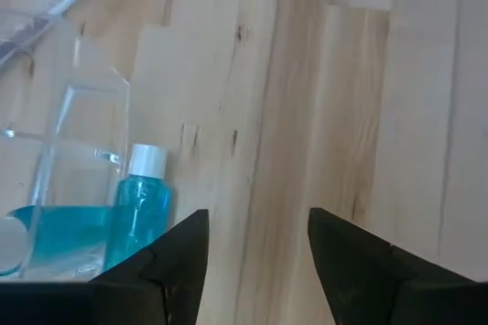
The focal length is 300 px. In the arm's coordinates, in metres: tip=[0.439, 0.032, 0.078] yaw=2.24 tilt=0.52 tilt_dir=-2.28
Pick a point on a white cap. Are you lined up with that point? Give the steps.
White cap: pixel (148, 155)
Where the gripper would land: (266, 218)
Gap right in the image ~ -0.072 m
Gap up in the image ~ 0.040 m
Image right, in the arm's axes = (cos(yaw), sin(yaw)) = (cos(2.24), sin(2.24)) = (-0.620, 0.784)
Image up, in the arm's axes = (-sin(yaw), cos(yaw)) = (-0.784, -0.620)
Move = gap right * image right + gap up * image up = -0.072 * (-0.620, 0.784) + 0.040 * (-0.784, -0.620) = (0.013, -0.081) m
Goal = tip + move = (0.439, 0.032) + (0.013, -0.081) = (0.452, -0.049) m
Distance to move = sqrt(0.013**2 + (-0.081)**2) = 0.082 m
Lined up (within 0.02 m)? 0.082 >= 0.02, so no
